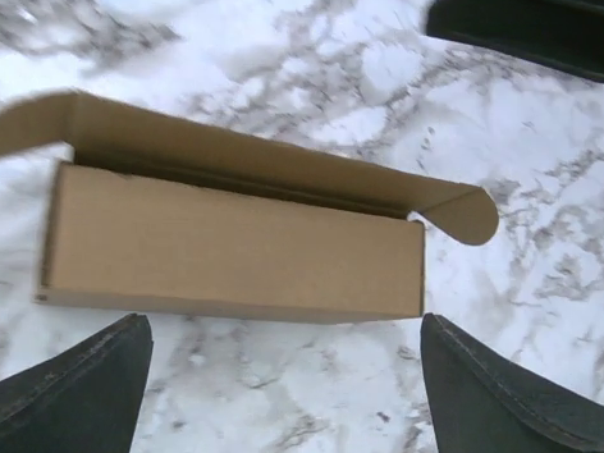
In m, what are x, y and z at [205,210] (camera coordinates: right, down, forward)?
(-0.041, -0.007, 0.237)

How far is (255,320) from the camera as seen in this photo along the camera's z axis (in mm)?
339

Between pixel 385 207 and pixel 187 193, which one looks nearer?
pixel 187 193

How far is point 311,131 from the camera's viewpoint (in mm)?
400

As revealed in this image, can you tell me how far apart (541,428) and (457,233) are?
23.1cm

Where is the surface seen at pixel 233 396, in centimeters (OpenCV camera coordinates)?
(-4.0, 9.9, 32.0)

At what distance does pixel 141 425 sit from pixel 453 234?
19.7 cm

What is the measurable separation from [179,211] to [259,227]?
3.6cm

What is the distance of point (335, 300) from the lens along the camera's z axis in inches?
10.21

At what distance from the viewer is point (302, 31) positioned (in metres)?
0.42

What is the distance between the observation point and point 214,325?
32.7 centimetres

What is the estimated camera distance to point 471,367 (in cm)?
10.3

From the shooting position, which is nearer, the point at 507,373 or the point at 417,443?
the point at 507,373

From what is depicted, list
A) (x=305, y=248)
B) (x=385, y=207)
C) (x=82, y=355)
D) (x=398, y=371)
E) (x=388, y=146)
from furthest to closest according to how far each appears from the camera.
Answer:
(x=388, y=146) → (x=398, y=371) → (x=385, y=207) → (x=305, y=248) → (x=82, y=355)

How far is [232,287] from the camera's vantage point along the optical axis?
238 mm

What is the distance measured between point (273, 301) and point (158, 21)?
222 mm

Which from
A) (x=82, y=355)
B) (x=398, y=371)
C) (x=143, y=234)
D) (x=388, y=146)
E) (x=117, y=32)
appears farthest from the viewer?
(x=388, y=146)

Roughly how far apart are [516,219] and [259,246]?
0.30 metres

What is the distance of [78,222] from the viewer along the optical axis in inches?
8.46

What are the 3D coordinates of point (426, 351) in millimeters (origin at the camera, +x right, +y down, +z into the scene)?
(32, 32, 139)

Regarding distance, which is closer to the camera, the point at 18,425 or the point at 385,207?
the point at 18,425

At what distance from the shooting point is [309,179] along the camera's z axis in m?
0.25
